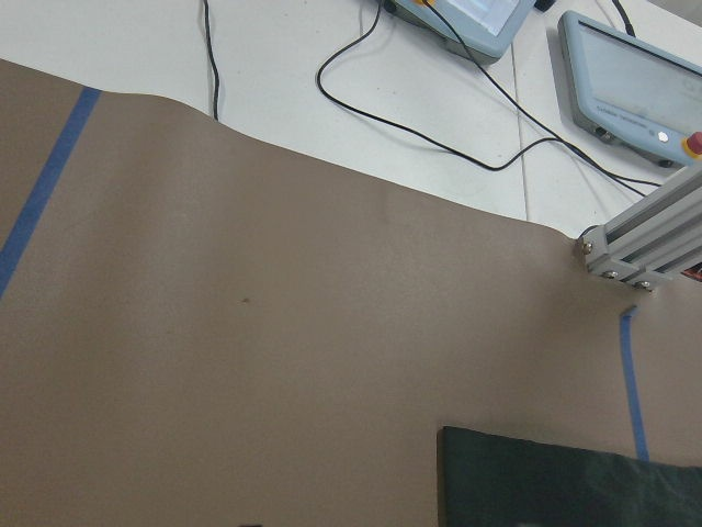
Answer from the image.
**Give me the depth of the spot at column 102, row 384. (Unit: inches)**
I'd say 9.7 in.

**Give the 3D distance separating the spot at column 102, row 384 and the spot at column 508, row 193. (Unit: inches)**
My estimate is 18.0 in.

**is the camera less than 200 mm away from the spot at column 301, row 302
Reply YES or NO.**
NO.

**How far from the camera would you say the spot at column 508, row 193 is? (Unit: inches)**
Approximately 22.3 in.

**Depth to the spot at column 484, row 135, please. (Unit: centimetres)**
Depth: 59.7 cm.

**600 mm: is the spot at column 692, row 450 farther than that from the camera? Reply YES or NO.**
NO.

